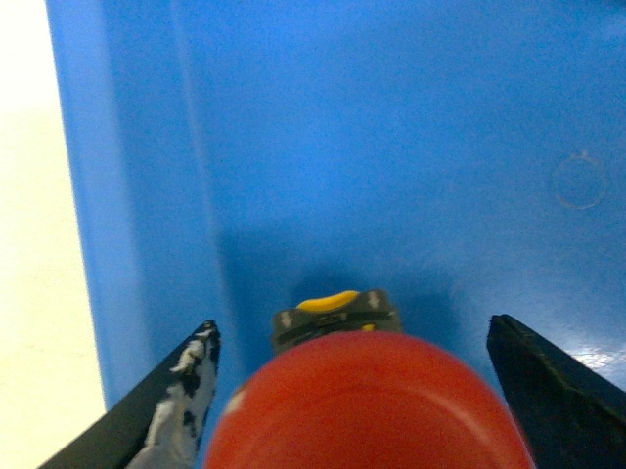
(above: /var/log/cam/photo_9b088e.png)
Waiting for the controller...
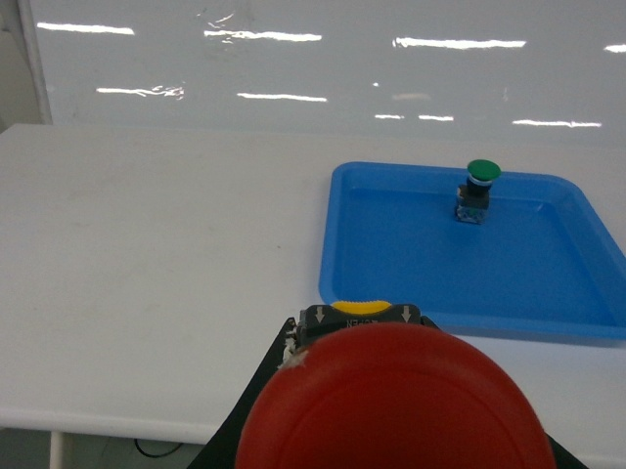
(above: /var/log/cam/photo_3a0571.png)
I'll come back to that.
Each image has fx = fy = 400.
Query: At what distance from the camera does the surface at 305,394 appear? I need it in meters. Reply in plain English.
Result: About 0.077m from the camera.
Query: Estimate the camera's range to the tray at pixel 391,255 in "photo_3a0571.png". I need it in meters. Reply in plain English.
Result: Around 0.459m.
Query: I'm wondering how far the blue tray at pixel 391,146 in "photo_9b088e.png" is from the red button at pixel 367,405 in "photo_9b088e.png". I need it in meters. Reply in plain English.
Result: ~0.080m
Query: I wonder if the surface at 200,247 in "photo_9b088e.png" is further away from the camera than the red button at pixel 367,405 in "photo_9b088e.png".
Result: Yep
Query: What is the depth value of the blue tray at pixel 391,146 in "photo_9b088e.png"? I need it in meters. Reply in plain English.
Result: 0.117m from the camera.
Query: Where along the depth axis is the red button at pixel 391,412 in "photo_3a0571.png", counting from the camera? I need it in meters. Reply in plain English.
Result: It's 0.065m away.
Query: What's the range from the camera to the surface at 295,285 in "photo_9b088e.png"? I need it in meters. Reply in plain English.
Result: That's 0.114m.
